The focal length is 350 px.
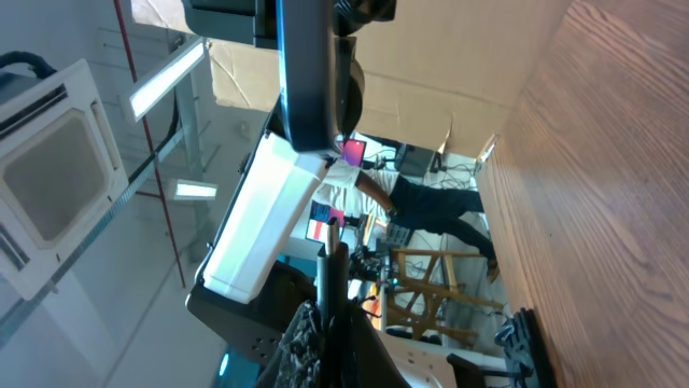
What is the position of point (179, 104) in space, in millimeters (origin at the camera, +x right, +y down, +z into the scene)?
(-1823, -993, 3912)

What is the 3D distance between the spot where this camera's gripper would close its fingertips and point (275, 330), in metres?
0.263

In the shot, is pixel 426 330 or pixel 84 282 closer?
pixel 426 330

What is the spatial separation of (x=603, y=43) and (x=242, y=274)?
23.26 inches

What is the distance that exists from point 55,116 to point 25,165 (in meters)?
0.305

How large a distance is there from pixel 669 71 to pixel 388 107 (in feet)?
1.561

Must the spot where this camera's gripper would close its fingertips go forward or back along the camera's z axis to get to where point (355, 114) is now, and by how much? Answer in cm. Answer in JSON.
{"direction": "forward", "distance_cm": 15.3}

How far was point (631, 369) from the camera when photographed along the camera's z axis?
36.0 cm

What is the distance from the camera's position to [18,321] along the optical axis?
2.479 metres

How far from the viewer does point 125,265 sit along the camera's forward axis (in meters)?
3.764

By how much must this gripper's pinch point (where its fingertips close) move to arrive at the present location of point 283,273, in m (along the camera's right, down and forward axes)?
(-0.062, 0.052, 0.281)

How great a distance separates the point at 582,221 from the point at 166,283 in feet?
17.076

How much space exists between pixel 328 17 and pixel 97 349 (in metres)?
4.534

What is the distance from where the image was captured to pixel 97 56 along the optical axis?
2940 millimetres

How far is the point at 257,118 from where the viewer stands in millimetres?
4922

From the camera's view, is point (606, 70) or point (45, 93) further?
point (45, 93)

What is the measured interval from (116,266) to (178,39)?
2465 mm

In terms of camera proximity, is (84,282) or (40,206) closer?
(40,206)

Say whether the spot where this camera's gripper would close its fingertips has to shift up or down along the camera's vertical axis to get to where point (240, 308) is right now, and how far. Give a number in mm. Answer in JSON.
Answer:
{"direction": "down", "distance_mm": 76}

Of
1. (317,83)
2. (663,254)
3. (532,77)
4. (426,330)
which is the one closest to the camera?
(317,83)

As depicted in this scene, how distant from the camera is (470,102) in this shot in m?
0.747

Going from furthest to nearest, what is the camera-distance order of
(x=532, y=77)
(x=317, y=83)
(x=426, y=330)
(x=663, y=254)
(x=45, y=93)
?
(x=426, y=330) > (x=45, y=93) > (x=532, y=77) > (x=663, y=254) > (x=317, y=83)

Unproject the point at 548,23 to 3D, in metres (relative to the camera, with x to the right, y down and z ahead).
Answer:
(0.379, -0.309, 0.633)

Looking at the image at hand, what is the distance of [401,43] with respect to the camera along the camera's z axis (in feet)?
2.269

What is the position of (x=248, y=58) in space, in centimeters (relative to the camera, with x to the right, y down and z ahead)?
(-19.4, -27.8, 72.4)

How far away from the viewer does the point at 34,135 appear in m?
1.803

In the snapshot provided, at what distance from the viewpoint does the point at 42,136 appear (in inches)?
72.66
